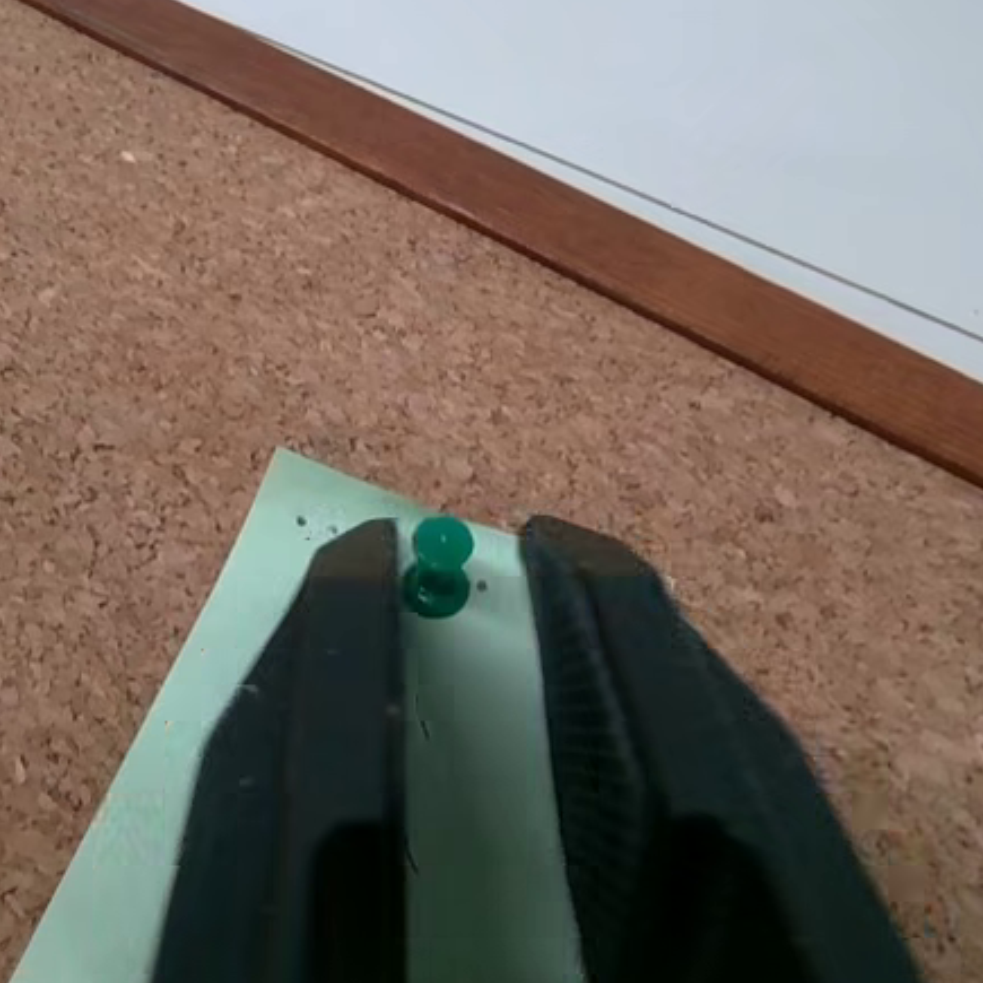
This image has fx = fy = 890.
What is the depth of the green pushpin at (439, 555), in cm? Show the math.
Physical size ≈ 1.2 cm
Endpoints: (436, 618), (442, 517)
Size in the image = √((442 - 436)² + (618 - 517)²) = 101 px
Depth = focal length · physical size / size in the image = 890 · 1.2 / 101 = 10.6 cm
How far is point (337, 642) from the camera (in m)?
0.073
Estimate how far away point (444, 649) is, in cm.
10.2
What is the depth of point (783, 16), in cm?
21.2
